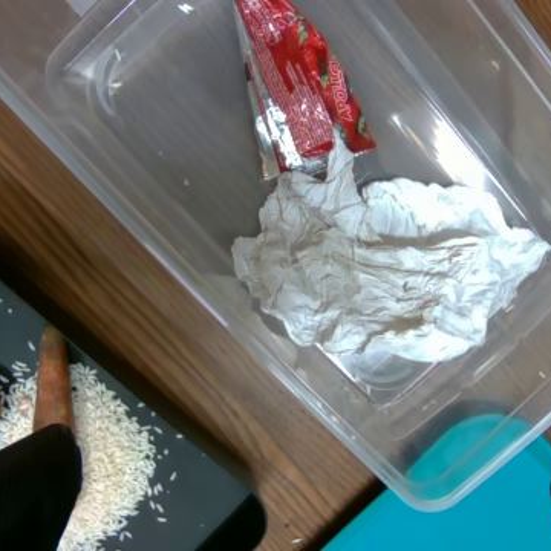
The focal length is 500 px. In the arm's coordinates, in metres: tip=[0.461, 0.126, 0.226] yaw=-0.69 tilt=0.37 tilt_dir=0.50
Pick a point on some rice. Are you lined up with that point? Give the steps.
Rice: at (114, 441)
Where the gripper would land: (269, 300)
Error right in the image ≈ -0.097 m
Error up in the image ≈ -0.097 m
Image right, in the arm's axes = (cos(yaw), sin(yaw)) = (cos(-0.69), sin(-0.69)) = (0.771, -0.637)
Image up, in the arm's axes = (-sin(yaw), cos(yaw)) = (0.637, 0.771)
Move = error right × image right + error up × image up = -0.097 × (0.771, -0.637) + (-0.097) × (0.637, 0.771) = (-0.137, -0.013) m
Target = tip + move = (0.461, 0.126) + (-0.137, -0.013) = (0.324, 0.113) m
Distance to move = √((-0.137)² + (-0.013)²) = 0.138 m
Lined up (within 0.02 m)? 0.138 ≥ 0.02, so no
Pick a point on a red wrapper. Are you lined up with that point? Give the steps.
Red wrapper: at (305, 101)
Where the gripper would land: (269, 300)
Error right in the image ≈ 0.019 m
Error up in the image ≈ 0.109 m
Image right, in the arm's axes = (cos(yaw), sin(yaw)) = (cos(-0.69), sin(-0.69)) = (0.771, -0.637)
Image up, in the arm's axes = (-sin(yaw), cos(yaw)) = (0.637, 0.771)
Move = error right × image right + error up × image up = 0.019 × (0.771, -0.637) + 0.109 × (0.637, 0.771) = (0.084, 0.072) m
Target = tip + move = (0.461, 0.126) + (0.084, 0.072) = (0.545, 0.198) m
Distance to move = √(0.084² + 0.072²) = 0.111 m
Lined up (within 0.02 m)? 0.111 ≥ 0.02, so no
